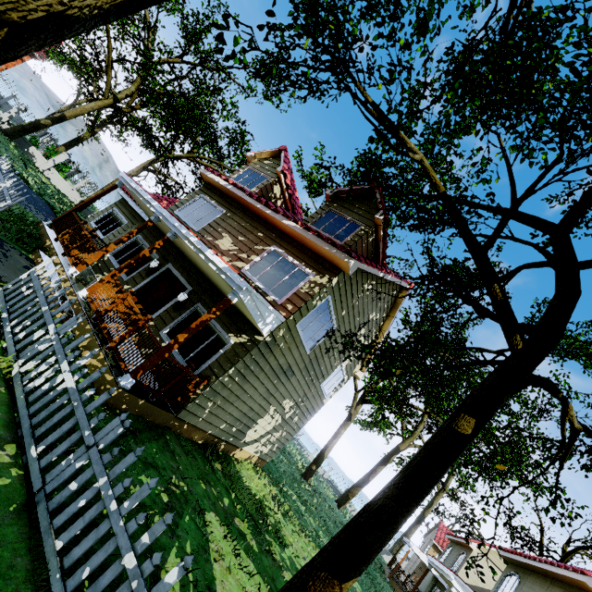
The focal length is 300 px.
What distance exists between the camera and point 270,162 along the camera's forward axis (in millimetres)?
12828

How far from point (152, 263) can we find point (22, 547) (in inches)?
333

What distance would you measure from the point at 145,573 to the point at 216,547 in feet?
11.0

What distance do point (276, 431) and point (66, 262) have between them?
931cm

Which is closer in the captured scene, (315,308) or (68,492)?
(68,492)

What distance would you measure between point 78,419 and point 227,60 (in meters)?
4.65

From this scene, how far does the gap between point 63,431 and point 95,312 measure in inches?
172

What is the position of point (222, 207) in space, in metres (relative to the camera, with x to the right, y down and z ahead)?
(-2.88, -3.46, 11.59)

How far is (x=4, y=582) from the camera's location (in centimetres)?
232

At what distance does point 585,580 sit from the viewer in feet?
32.3

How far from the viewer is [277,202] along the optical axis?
12.7m

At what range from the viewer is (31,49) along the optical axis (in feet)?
10.5

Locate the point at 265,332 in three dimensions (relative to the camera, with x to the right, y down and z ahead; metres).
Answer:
(-0.78, 0.95, 7.69)

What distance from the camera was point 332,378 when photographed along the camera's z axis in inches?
519

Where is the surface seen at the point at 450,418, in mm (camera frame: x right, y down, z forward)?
(2056, 1626, 3928)

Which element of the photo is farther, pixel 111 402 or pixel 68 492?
pixel 111 402

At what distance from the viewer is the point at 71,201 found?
22.8m

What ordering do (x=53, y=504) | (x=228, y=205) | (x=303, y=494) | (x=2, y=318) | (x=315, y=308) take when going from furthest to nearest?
1. (x=303, y=494)
2. (x=228, y=205)
3. (x=315, y=308)
4. (x=2, y=318)
5. (x=53, y=504)

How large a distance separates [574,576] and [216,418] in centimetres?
1372

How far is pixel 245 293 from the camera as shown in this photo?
6.38 meters

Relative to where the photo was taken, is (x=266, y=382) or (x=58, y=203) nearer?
(x=266, y=382)

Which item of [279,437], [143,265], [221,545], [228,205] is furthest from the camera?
[279,437]

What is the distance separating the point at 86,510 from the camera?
3424mm
